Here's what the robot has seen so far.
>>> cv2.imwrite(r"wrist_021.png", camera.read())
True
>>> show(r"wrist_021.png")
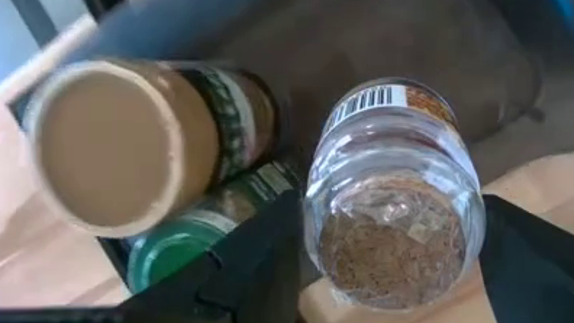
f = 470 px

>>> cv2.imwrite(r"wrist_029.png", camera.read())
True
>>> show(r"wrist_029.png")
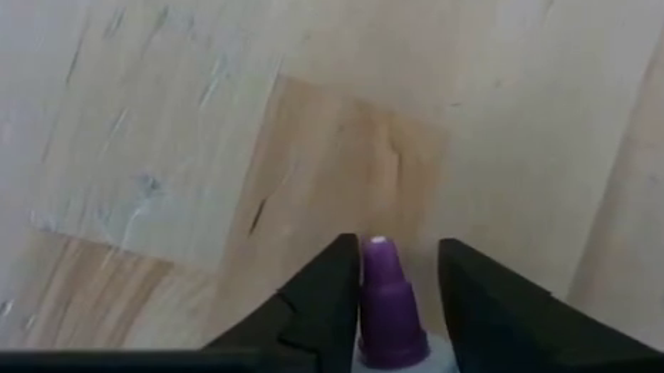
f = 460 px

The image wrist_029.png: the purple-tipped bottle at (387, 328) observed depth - 95 mm
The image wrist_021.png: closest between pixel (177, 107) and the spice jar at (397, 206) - The spice jar at (397, 206)
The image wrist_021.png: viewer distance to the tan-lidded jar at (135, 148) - 163 mm
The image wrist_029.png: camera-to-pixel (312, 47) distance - 103 mm
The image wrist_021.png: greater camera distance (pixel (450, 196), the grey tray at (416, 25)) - The grey tray at (416, 25)
